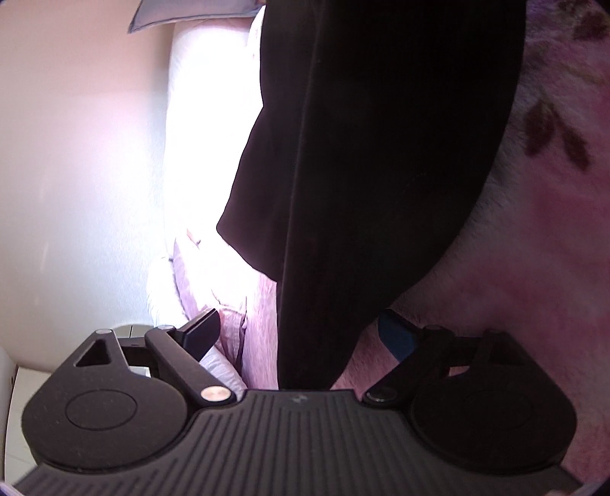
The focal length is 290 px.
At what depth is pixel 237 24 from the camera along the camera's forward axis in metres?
0.657

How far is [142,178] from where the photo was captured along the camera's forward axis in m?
1.045

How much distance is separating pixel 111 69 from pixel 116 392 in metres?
1.221

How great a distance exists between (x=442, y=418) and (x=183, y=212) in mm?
1036

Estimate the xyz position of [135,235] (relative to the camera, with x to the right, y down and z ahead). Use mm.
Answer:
(-760, -33, 1150)

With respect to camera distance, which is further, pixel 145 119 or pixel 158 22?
pixel 145 119

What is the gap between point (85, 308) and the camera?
1254 millimetres

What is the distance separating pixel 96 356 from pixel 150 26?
3.209ft

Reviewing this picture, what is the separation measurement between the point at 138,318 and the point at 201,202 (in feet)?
3.012

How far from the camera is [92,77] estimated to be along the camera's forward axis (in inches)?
29.50

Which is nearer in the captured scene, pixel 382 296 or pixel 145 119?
pixel 382 296

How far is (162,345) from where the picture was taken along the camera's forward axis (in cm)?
8.2

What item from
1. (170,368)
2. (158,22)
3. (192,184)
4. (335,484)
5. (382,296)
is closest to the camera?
(335,484)

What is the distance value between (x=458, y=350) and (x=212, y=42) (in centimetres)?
92.9

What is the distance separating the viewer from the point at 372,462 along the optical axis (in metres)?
0.039

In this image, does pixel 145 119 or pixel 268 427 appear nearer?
pixel 268 427

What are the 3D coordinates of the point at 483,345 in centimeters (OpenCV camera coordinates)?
(5.9, 3.3, 7.3)

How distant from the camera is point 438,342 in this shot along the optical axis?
0.080 metres

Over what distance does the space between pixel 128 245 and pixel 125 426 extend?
136.1cm

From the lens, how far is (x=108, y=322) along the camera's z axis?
53.01 inches

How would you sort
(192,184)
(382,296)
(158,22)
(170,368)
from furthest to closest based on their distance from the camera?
(192,184) > (158,22) > (382,296) > (170,368)

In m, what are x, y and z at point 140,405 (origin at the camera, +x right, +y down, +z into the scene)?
(-0.037, 0.037, 0.050)

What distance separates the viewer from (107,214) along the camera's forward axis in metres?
1.063
